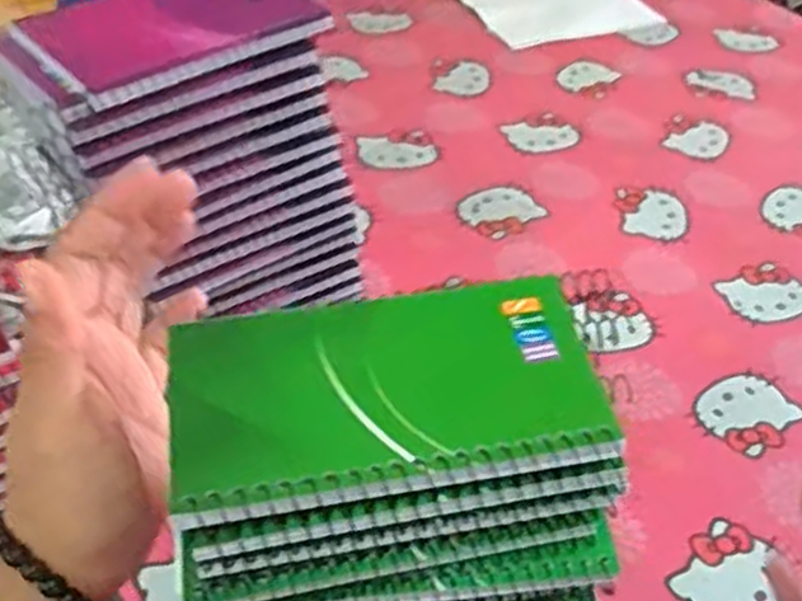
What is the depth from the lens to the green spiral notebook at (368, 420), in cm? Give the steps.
Edges: (170, 429), (589, 356)
Physical size across the line of sight ≈ 13.3 cm
Size in pixels = sqrt((589 - 170)^2 + (429 - 356)^2) = 425 px
Focal length ≈ 890 px
Depth = focal length * physical size / size in pixels = 890 * 13.3 / 425 = 27.9 cm
